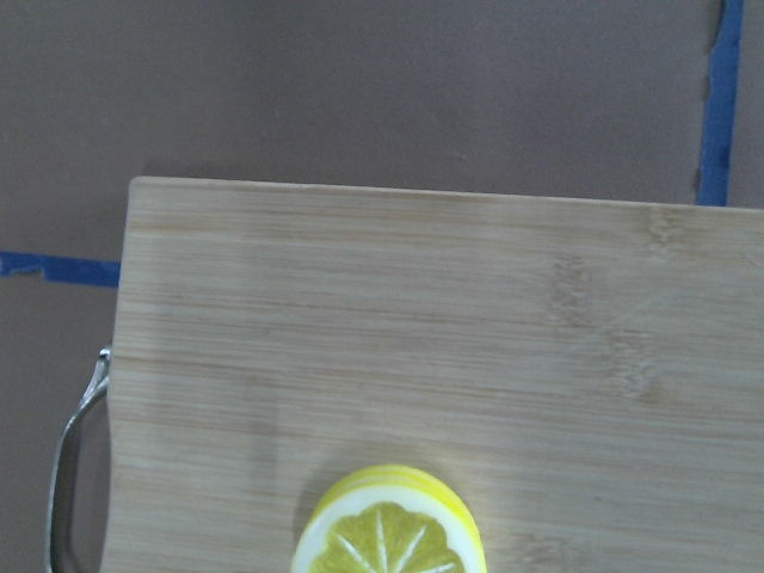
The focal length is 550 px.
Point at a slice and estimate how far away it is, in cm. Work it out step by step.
Pixel: (388, 518)
Edge pixels: (310, 519), (472, 519)
Apparent span = 472 - 310 = 162 px
Physical span ≈ 5.3 cm
Depth = focal length * physical span / apparent span = 550 * 5.3 / 162 = 18.0 cm
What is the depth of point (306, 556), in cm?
17.7
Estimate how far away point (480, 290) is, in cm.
19.5
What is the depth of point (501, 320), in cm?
19.4
